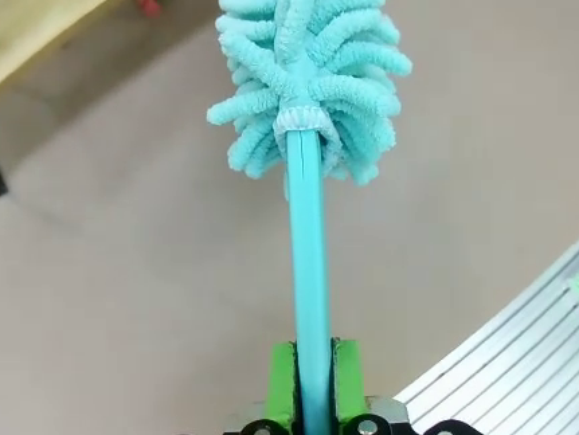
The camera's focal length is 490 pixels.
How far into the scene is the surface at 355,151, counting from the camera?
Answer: 0.144 meters
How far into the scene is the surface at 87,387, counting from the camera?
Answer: 0.435 meters
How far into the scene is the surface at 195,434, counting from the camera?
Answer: 0.439 meters
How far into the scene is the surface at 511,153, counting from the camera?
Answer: 0.481 meters
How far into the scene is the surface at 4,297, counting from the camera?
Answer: 0.434 meters
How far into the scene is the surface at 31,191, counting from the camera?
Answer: 0.444 meters
